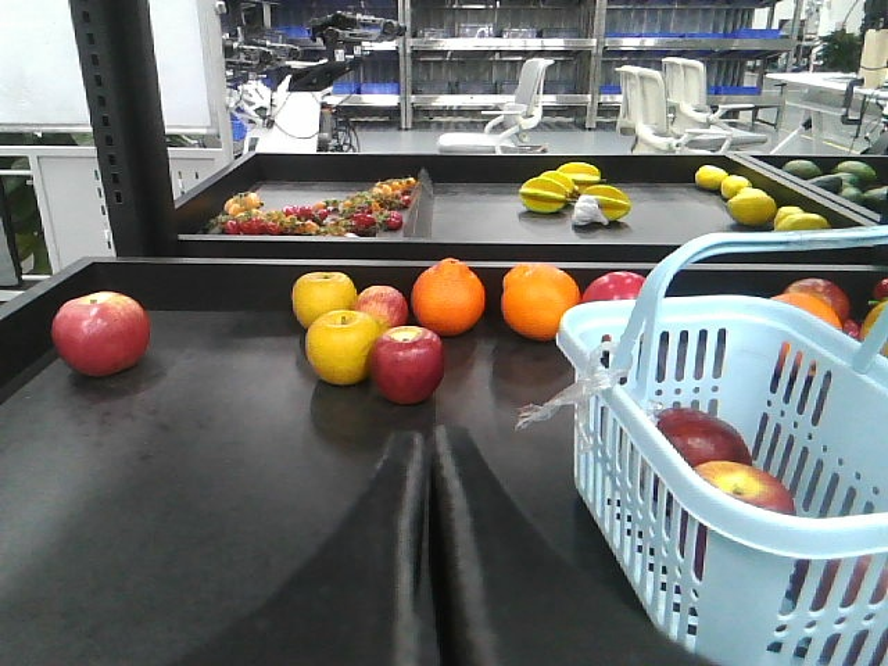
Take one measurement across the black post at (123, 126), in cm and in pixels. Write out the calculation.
Real size ≈ 8.5 cm
Edge pixels: (94, 131), (162, 121)
Size in the image = √((162 − 94)² + (131 − 121)²) = 69 px
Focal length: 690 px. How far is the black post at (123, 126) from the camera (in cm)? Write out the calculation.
Distance from the camera = focal length × real size ÷ size in the image = 690 × 8.5 ÷ 69 = 85.0 cm
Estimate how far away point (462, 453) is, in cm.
10.8
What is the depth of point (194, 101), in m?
1.51
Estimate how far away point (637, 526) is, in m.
0.43
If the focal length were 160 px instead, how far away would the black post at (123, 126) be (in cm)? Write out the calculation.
Distance from the camera = focal length × real size ÷ size in the image = 160 × 8.5 ÷ 69 = 19.7 cm
